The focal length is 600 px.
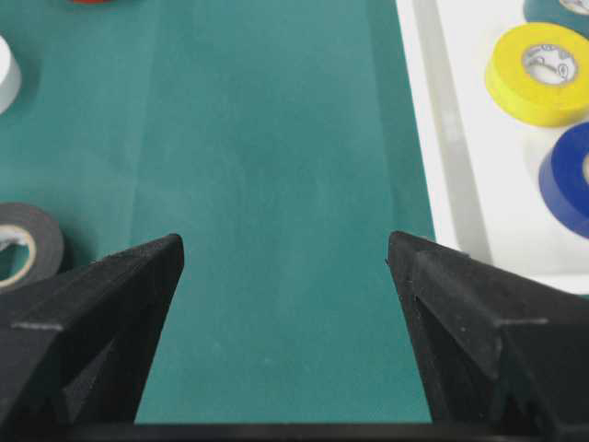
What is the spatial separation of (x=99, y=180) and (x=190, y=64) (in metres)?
0.10

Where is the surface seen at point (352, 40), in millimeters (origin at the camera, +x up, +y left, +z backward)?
(133, -43, -422)

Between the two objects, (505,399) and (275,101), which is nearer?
(505,399)

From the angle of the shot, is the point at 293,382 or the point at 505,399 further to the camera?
the point at 293,382

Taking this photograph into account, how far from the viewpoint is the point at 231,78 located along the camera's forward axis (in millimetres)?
404

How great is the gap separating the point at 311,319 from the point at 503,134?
0.18m

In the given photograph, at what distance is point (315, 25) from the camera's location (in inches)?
16.82

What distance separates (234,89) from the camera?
1.312 feet

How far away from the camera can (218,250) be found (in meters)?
0.35

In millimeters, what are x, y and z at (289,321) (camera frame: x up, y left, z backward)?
(-50, 1, -327)

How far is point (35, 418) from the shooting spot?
3.39 inches

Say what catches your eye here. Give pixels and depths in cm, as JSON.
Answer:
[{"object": "black tape", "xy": [28, 245], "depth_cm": 33.6}]

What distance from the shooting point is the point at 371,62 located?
41.3 cm

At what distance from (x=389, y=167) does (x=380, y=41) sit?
105mm

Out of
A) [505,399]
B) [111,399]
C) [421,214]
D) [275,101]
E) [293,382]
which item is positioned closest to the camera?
[505,399]

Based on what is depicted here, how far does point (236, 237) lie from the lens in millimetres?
350

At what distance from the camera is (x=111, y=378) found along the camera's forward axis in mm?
122

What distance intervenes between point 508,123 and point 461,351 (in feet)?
0.99
